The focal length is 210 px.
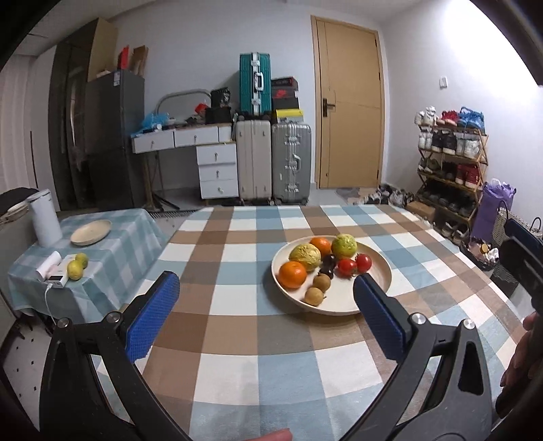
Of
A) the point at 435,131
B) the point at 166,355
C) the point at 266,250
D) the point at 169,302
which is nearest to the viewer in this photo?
the point at 169,302

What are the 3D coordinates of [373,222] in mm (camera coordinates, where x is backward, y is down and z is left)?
(-518, 27, -293)

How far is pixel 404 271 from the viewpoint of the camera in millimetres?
315

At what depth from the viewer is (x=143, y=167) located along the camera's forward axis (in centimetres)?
183.4

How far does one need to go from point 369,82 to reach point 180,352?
2908 millimetres

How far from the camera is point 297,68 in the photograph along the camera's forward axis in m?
1.90

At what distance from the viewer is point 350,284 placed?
0.983ft

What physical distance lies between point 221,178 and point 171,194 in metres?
0.77

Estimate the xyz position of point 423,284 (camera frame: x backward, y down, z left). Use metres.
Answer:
(-0.273, 0.127, -0.277)

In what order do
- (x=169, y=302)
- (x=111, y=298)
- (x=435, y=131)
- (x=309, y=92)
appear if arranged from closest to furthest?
(x=169, y=302) < (x=111, y=298) < (x=435, y=131) < (x=309, y=92)

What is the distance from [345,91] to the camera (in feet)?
6.71

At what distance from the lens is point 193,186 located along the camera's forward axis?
7.356 ft

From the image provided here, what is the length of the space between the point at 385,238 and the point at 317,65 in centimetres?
229.5

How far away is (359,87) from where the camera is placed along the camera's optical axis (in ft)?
6.67

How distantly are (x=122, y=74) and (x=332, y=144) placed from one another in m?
2.40

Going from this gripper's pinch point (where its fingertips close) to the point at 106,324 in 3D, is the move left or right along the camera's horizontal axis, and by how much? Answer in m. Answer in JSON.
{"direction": "left", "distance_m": 0.062}

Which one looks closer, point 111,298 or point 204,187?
point 111,298

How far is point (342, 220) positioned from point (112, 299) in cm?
73.4

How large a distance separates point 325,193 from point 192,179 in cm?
150.9

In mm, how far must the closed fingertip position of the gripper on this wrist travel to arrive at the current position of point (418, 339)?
98

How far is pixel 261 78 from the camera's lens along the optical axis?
1.55 m

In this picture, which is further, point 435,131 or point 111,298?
point 435,131

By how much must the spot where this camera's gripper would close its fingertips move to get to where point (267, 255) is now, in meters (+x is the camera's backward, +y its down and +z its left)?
(-0.264, 0.048, -0.004)

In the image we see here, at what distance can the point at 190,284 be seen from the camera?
12.32 inches

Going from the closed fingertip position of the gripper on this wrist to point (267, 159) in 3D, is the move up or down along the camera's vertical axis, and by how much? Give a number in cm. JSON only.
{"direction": "up", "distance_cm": 49.0}

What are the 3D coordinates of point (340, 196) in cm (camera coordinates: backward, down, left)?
(-222.0, -17.3, -82.2)

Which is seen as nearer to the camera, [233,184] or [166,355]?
[166,355]
